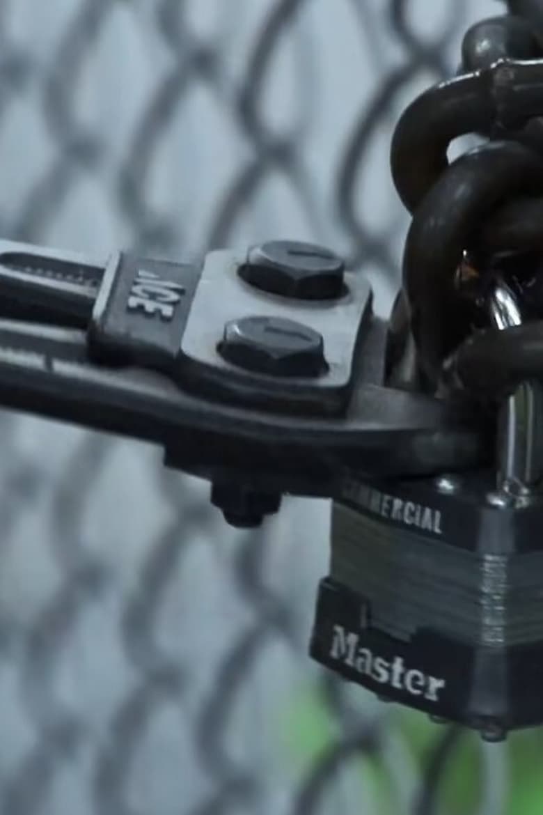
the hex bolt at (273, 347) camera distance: 0.412 m
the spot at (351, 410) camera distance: 0.413 m
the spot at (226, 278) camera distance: 0.452 m
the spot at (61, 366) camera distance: 0.405 m
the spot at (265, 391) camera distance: 0.406 m
